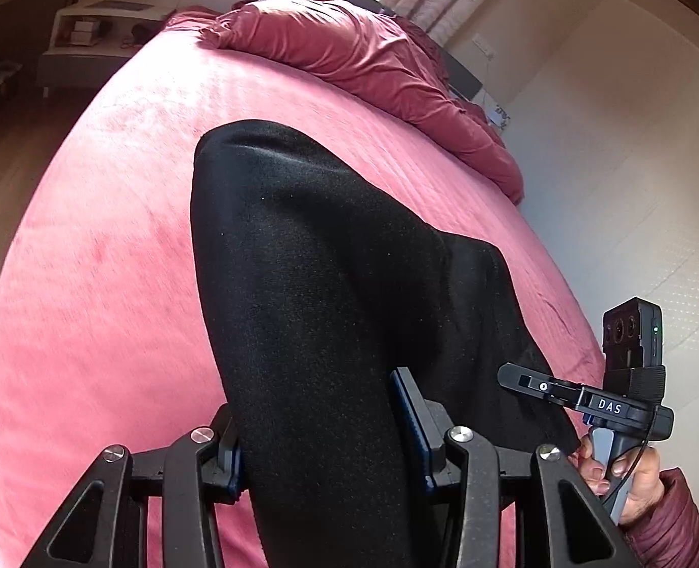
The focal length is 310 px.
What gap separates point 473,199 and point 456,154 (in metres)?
0.393

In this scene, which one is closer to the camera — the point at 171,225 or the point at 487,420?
the point at 487,420

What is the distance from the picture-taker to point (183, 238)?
0.848 feet

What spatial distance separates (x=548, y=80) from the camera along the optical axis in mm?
1756

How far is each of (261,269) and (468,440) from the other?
0.094 metres

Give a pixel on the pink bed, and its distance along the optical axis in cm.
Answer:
(99,292), 18.8 cm

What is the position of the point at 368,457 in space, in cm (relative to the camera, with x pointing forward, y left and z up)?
(8.9, -0.7, -5.5)

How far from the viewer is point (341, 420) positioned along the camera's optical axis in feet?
0.304

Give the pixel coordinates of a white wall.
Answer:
(641, 191)

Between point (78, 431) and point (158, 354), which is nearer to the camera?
point (78, 431)

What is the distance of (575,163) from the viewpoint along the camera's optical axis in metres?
1.653

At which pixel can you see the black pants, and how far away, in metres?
(317,267), 0.132 metres

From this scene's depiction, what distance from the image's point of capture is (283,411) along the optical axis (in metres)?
0.087

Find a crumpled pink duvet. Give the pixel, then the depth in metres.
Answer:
(363, 54), 0.803 metres

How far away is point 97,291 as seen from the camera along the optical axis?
0.188 meters

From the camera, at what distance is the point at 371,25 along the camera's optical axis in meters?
0.835

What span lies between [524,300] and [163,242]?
28.41 inches

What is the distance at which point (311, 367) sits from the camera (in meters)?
0.101

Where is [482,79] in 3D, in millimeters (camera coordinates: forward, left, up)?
(1807, -1015, 1524)

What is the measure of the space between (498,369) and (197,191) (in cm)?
23.7
